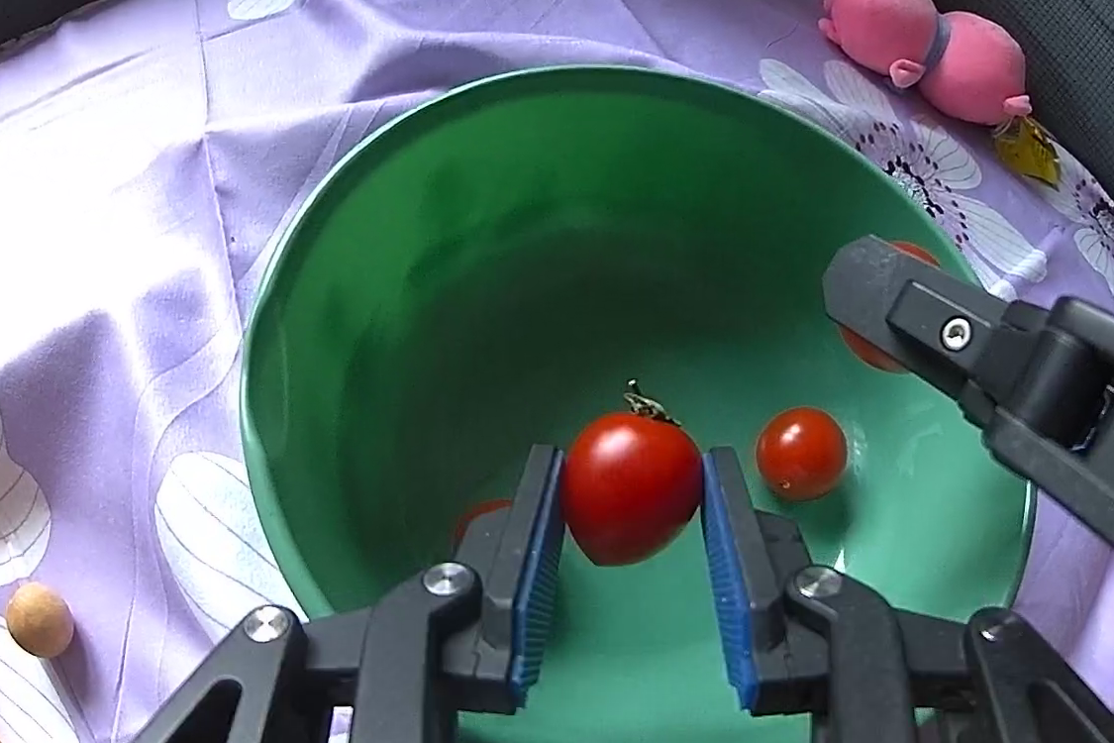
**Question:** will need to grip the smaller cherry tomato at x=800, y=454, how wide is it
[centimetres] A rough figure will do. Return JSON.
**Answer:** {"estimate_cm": 3}

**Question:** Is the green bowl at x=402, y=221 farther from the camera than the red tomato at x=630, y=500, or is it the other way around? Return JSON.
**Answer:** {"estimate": "green bowl"}

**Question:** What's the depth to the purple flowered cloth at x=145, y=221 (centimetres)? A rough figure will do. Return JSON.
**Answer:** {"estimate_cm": 19}

